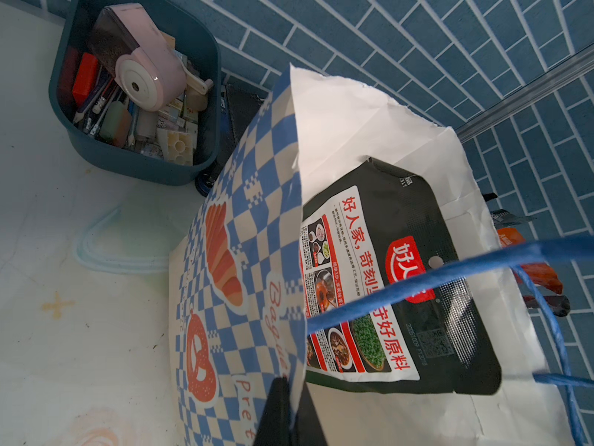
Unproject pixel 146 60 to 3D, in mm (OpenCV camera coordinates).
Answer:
(-166, -166, 280)

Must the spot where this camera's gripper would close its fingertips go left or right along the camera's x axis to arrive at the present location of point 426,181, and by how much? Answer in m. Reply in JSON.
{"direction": "right", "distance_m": 0.111}

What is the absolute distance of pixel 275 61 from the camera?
18.12 inches

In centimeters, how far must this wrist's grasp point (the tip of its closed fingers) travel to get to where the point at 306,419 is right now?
3.2

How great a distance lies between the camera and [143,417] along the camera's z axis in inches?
9.55

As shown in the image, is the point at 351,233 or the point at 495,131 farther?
the point at 495,131

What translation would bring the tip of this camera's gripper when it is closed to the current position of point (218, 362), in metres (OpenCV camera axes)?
(-0.043, 0.020, 0.048)

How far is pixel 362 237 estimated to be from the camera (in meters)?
0.22

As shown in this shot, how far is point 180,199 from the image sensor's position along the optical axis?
0.34 metres

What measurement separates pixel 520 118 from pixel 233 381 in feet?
2.75

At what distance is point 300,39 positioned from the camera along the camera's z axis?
0.43m

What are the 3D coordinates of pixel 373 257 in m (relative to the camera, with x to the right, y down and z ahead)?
(0.064, 0.028, 0.211)

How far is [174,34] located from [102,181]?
235 millimetres

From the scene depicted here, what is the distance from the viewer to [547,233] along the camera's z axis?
0.59m

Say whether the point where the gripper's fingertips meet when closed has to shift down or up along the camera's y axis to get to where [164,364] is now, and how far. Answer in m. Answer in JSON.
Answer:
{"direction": "down", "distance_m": 0.093}

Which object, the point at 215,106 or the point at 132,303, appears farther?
the point at 215,106

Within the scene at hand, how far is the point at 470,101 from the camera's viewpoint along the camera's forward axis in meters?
0.63

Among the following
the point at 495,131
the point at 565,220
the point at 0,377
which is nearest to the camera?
the point at 0,377

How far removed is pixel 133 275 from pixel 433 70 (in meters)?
0.63

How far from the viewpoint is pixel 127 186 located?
30.7cm

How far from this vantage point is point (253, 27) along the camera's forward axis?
40.5cm

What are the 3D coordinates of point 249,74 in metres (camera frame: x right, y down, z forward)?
(-0.089, -0.255, 0.475)

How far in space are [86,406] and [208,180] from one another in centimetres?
26.9

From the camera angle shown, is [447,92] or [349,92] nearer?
[349,92]

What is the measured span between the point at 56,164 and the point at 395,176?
1.169ft

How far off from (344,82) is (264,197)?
103 millimetres

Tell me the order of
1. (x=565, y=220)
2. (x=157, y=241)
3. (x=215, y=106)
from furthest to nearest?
(x=565, y=220) → (x=215, y=106) → (x=157, y=241)
